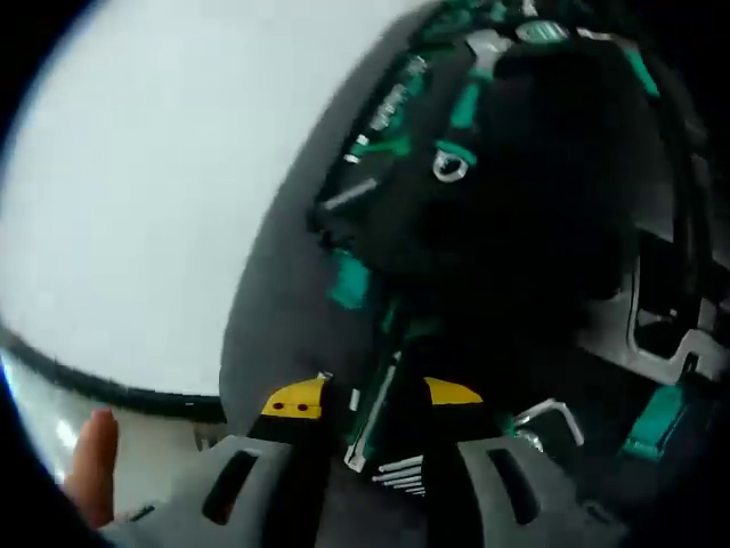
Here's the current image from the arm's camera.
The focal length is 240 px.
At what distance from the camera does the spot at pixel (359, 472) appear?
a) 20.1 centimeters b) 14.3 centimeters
b

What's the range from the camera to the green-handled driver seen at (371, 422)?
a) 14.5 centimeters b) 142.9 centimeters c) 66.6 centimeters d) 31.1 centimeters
a

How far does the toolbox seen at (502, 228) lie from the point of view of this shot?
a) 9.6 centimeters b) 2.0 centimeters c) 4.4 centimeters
a

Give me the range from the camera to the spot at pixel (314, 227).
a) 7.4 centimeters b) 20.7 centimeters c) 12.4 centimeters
b

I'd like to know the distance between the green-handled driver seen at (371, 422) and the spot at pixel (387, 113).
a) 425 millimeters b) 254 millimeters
b

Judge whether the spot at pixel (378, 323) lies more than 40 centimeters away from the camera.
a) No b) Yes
a

